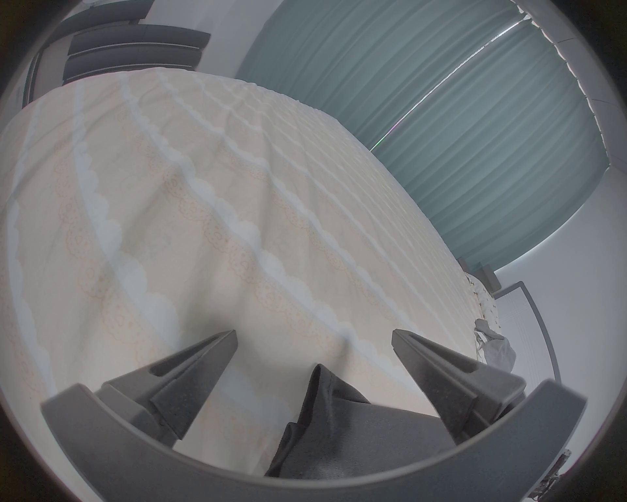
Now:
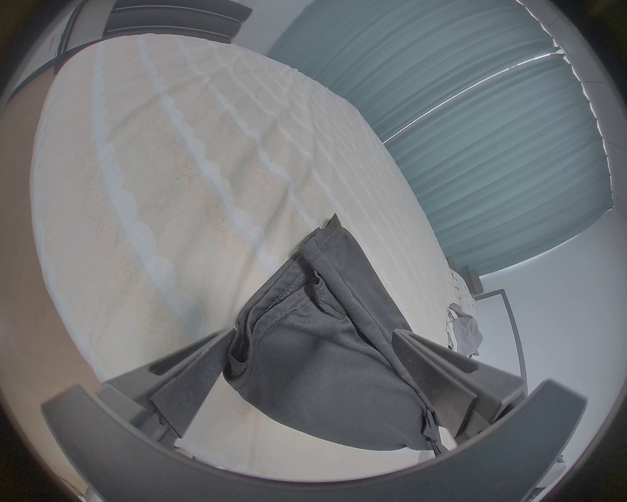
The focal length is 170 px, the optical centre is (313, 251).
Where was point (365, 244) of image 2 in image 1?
[380, 355]
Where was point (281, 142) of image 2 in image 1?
[187, 215]
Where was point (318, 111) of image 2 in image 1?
[282, 127]
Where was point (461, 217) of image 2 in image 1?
[467, 214]
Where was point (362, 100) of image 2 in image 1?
[340, 108]
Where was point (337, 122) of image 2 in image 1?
[312, 137]
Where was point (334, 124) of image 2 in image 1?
[308, 140]
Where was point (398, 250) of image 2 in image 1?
[423, 309]
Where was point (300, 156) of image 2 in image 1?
[230, 231]
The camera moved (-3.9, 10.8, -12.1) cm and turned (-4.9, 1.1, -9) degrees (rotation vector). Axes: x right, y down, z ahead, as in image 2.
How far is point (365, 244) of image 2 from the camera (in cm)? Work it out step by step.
Match in image 1: (380, 355)
Lens distortion: too large to triangulate
Depth by eye ≈ 27.4 cm
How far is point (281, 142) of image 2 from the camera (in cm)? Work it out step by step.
Match in image 1: (187, 215)
Lens distortion: too large to triangulate
Depth by eye ≈ 21.7 cm
